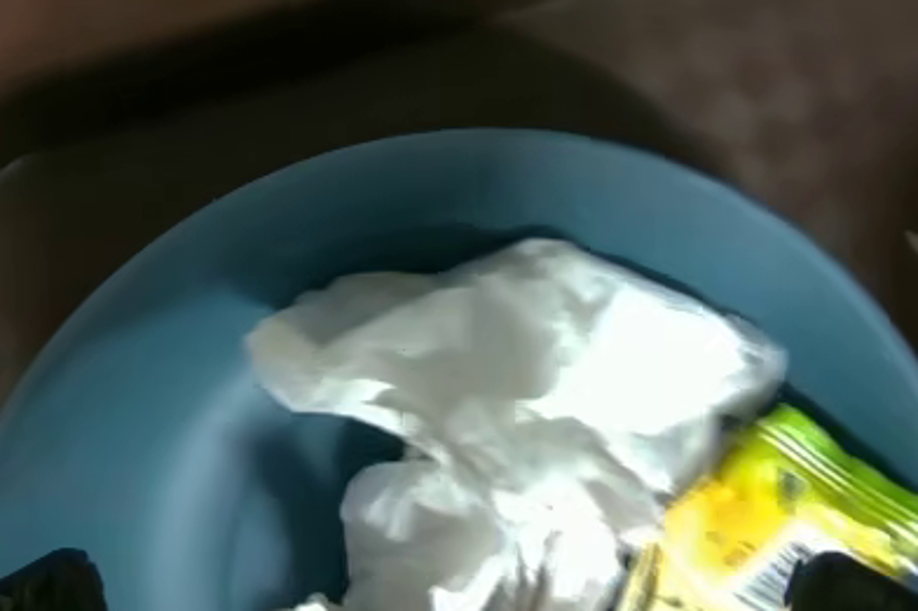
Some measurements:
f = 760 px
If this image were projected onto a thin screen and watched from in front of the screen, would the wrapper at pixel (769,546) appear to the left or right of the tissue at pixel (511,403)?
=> Right
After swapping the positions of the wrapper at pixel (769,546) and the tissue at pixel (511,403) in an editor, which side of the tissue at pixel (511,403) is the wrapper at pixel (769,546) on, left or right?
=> Left
